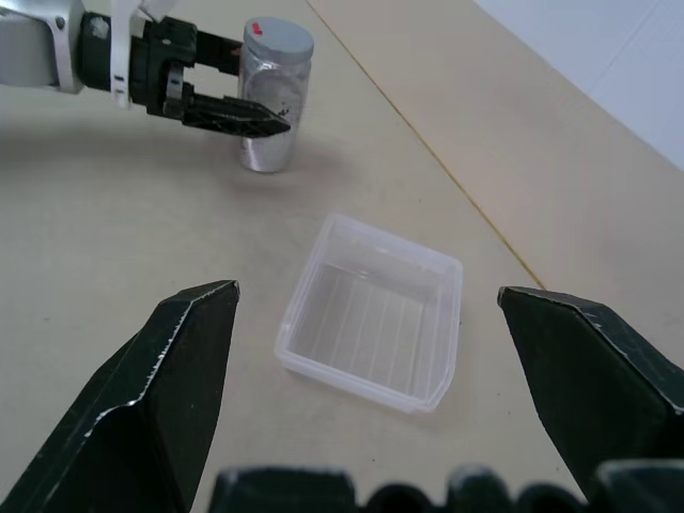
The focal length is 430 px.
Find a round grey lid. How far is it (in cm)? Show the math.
Location: (281, 42)
Endpoints: (245, 31), (312, 51)
Span in pixels = √((312 − 245)² + (51 − 31)²) = 70 px
True span ≈ 4.8 cm
Distance from the camera = focal length × true span ÷ span in pixels = 430 × 4.8 ÷ 70 = 29.5 cm
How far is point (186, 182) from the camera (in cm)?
33.4
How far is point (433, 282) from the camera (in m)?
0.32
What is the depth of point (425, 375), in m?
0.28
